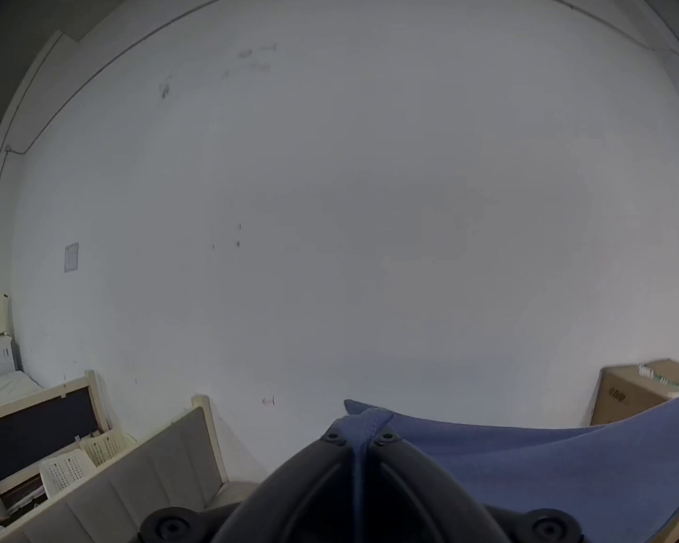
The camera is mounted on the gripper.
How far does the surface at (276, 140) lie from the point of view of this shot (m)? Leave out the unit.
0.906
distance camera the surface at (251, 282)
[m] Leave out the unit.
0.888
Say whether the surface at (238, 402) is located less than 0.4m from the camera that shot this. Return a boolean.
false
Compute the depth of the surface at (533, 405) in camera coordinates. [m] Leave out the unit.
0.691
Estimate depth: the surface at (245, 307). [m] Leave out the unit.
0.888
How far is the surface at (255, 459) from where the picture was taken (m)? Leave out the unit.
0.857
